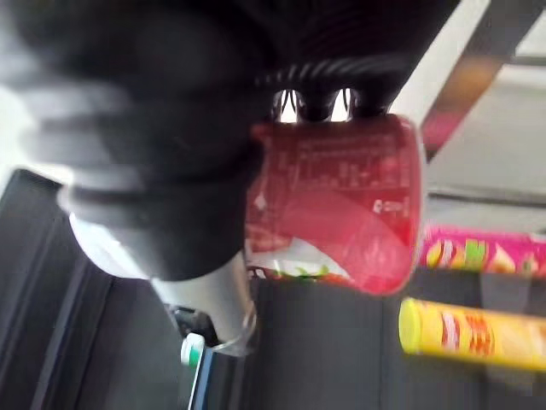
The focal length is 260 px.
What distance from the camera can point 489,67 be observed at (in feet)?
0.60

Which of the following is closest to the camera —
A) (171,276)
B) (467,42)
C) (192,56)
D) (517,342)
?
(192,56)

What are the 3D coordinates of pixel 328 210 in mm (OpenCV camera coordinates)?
(20, -1, 84)

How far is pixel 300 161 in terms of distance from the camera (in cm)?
8.5

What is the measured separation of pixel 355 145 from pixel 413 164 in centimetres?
1.8

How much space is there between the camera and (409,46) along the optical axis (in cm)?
6.4

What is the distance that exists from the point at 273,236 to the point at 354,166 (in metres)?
0.04

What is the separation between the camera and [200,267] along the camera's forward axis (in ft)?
0.23

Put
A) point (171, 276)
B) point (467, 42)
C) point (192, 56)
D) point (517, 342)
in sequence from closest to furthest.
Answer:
point (192, 56) → point (171, 276) → point (467, 42) → point (517, 342)

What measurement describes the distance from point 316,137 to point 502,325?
1.379 feet

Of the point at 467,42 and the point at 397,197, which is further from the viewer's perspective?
the point at 467,42

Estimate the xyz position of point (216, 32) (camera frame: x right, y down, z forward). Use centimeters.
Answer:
(-0.8, -3.0, 4.2)

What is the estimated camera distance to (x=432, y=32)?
0.06 meters

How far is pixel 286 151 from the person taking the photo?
0.284ft

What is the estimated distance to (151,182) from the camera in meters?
0.05

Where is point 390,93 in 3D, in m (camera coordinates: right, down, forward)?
(0.040, -0.039, 0.084)

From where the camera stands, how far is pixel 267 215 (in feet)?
0.28

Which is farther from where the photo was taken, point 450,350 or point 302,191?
point 450,350

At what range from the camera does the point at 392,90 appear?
0.08m

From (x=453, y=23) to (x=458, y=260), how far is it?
30.6 centimetres

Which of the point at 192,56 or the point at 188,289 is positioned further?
the point at 188,289

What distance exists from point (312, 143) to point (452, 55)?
0.18 m

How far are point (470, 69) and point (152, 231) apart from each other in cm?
24.7
